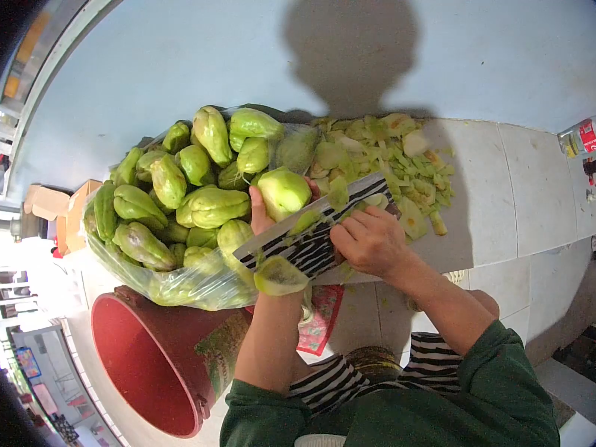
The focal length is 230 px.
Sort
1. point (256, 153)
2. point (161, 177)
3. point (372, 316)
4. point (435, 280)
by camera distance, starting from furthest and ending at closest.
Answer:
point (372, 316)
point (256, 153)
point (161, 177)
point (435, 280)

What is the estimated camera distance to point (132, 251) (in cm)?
33.6

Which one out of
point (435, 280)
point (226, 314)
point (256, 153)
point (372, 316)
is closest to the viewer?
point (435, 280)

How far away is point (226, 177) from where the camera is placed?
462 millimetres

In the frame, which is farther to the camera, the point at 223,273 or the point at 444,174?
the point at 444,174

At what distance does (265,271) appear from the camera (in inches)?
10.16

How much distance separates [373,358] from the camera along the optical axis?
0.675 metres

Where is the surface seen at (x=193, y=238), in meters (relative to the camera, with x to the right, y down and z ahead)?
(-0.225, 0.032, 0.456)

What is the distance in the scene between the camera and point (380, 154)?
0.462 metres

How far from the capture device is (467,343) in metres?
0.226

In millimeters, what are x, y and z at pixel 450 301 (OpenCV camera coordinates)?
(200, 105, 242)

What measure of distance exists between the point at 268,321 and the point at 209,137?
0.350m

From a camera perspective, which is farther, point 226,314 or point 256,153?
point 226,314

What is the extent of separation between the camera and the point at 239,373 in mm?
274

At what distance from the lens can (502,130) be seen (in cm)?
41.9

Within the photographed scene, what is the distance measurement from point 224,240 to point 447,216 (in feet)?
1.616

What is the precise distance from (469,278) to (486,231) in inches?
15.10

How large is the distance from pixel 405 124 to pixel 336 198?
33.5cm

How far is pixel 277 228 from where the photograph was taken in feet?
0.875

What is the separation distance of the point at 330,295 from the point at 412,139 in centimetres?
58.7

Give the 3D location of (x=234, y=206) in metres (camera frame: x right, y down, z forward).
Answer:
(-0.116, -0.031, 0.408)

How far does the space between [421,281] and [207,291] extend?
0.354 metres
